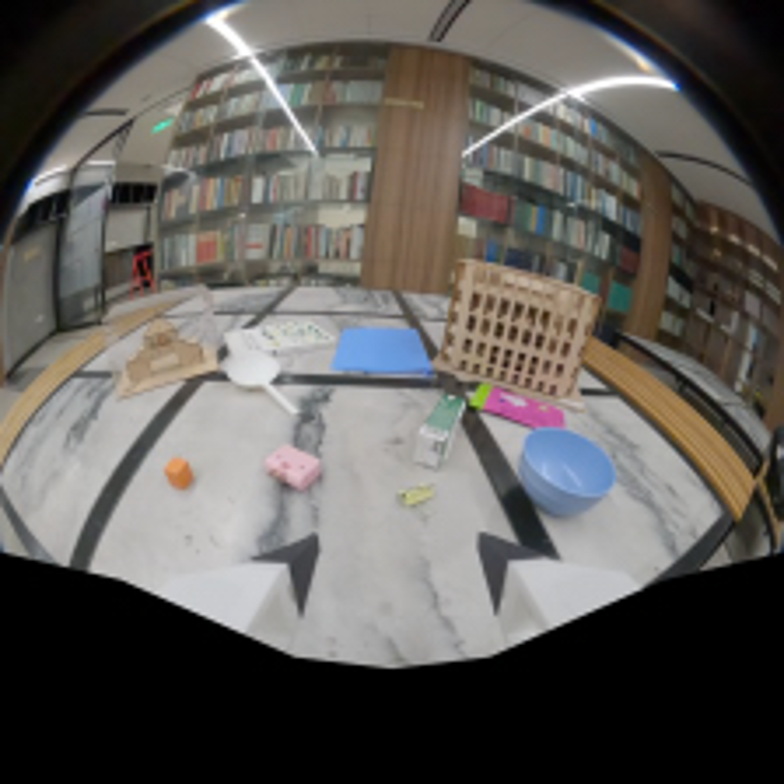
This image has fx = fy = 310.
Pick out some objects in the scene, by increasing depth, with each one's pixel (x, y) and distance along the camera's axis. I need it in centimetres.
- orange cube: [180, 474]; 31.2 cm
- small yellow-green object: [418, 495]; 36.1 cm
- pink box: [288, 463]; 37.0 cm
- green and white box: [435, 439]; 40.0 cm
- blue bowl: [565, 474]; 40.1 cm
- pink packet: [523, 411]; 57.6 cm
- white ladle: [253, 369]; 59.7 cm
- wooden grid rack: [526, 334]; 64.1 cm
- blue folder: [393, 351]; 77.5 cm

